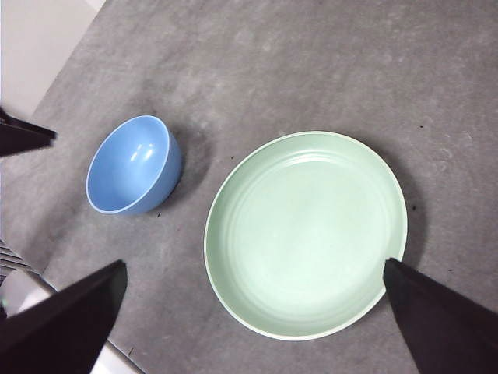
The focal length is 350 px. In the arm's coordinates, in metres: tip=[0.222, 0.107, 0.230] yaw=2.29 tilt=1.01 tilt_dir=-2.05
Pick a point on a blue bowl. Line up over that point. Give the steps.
Blue bowl: pixel (135, 167)
Where the gripper would land: (385, 342)
Error right in the image: about -0.295 m
Error up in the image: about 0.238 m
Image right, in the arm's axes = (cos(yaw), sin(yaw)) = (cos(2.29), sin(2.29)) = (-0.659, 0.752)
Image up, in the arm's axes = (-sin(yaw), cos(yaw)) = (-0.752, -0.659)
Move = error right * image right + error up * image up = -0.295 * (-0.659, 0.752) + 0.238 * (-0.752, -0.659) = (0.015, -0.379) m
New position = tip + move = (0.222, 0.107) + (0.015, -0.379) = (0.237, -0.272) m
Distance to move = sqrt(0.015^2 + (-0.379)^2) = 0.379 m
Lined up before moving (within 0.02 m)? 0.379 >= 0.02, so no
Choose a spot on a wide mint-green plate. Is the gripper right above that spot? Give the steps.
Wide mint-green plate: pixel (306, 218)
Where the gripper would land: (385, 342)
Error right in the image: about -0.052 m
Error up in the image: about 0.113 m
Image right, in the arm's axes = (cos(yaw), sin(yaw)) = (cos(2.29), sin(2.29)) = (-0.659, 0.752)
Image up, in the arm's axes = (-sin(yaw), cos(yaw)) = (-0.752, -0.659)
Move = error right * image right + error up * image up = -0.052 * (-0.659, 0.752) + 0.113 * (-0.752, -0.659) = (-0.051, -0.114) m
New position = tip + move = (0.222, 0.107) + (-0.051, -0.114) = (0.171, -0.007) m
Distance to move = sqrt((-0.051)^2 + (-0.114)^2) = 0.125 m
Lined up (within 0.02 m)? 0.125 >= 0.02, so no
